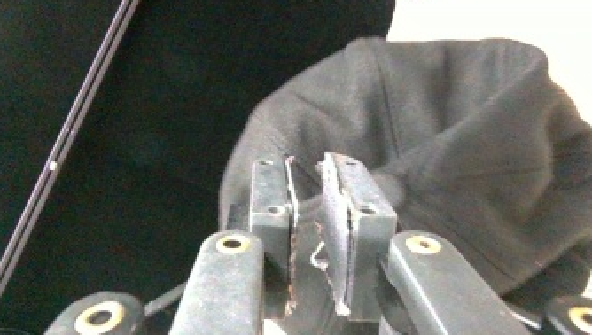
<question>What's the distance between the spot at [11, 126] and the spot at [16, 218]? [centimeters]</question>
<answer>26.6 centimeters</answer>
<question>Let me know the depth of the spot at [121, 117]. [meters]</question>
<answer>1.113 meters</answer>
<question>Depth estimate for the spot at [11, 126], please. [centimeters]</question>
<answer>98.4 centimeters</answer>
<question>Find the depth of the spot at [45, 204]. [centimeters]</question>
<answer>108.5 centimeters</answer>
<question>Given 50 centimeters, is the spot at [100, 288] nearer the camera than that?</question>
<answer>No</answer>
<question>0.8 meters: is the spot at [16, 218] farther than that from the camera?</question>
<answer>Yes</answer>
